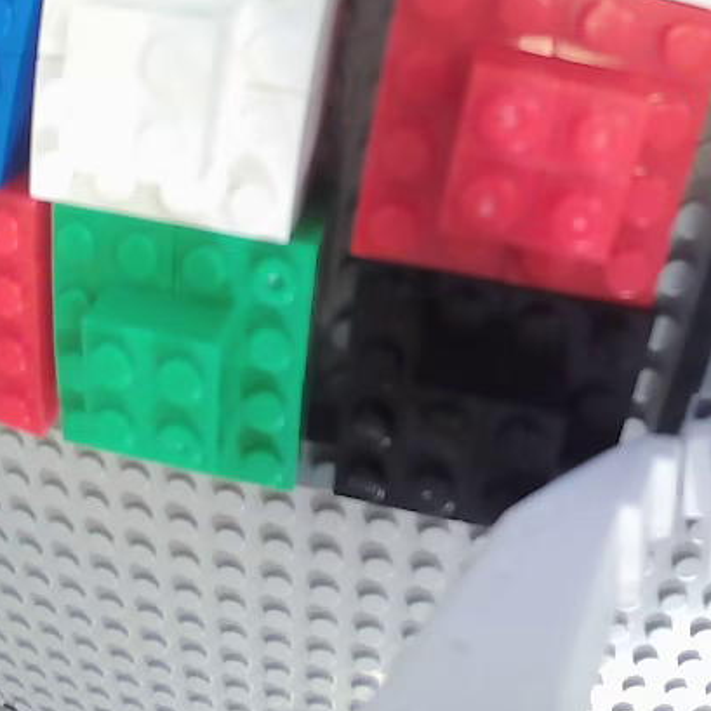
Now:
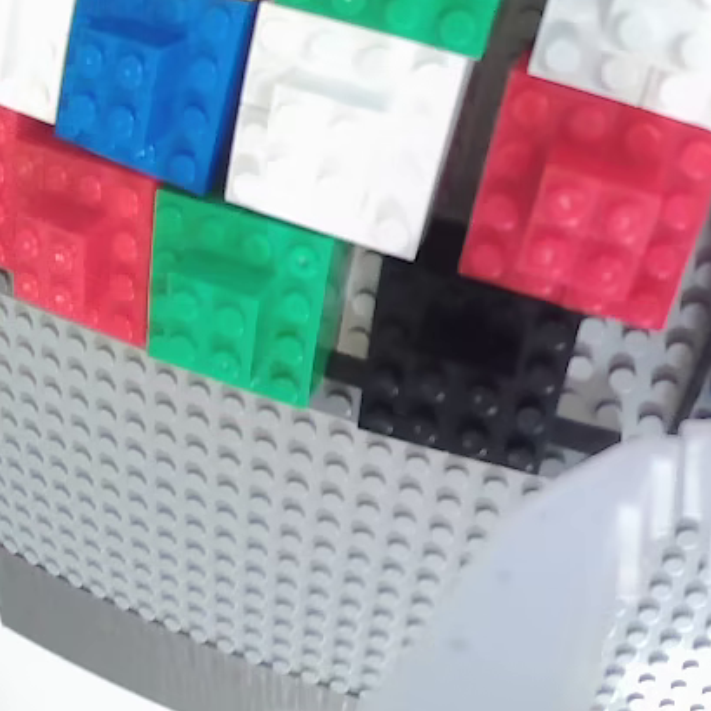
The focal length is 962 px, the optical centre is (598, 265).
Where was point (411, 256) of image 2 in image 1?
[284, 236]
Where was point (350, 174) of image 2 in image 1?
[186, 124]
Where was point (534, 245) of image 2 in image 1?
[464, 191]
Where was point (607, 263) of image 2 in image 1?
[578, 204]
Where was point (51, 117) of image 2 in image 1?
out of view
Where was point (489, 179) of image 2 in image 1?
[386, 110]
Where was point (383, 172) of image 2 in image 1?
[233, 118]
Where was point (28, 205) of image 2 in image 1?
out of view
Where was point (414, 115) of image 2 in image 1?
[271, 28]
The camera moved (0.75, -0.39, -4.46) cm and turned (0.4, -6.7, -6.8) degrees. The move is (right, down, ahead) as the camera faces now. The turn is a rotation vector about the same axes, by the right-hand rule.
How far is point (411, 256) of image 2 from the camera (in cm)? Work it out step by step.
Same point in image 1: (284, 236)
Lens distortion: too large to triangulate
Estimated depth ≈ 14.0 cm
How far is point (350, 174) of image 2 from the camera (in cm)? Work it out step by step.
Same point in image 1: (186, 124)
Lens distortion: too large to triangulate
Estimated depth ≈ 12.9 cm
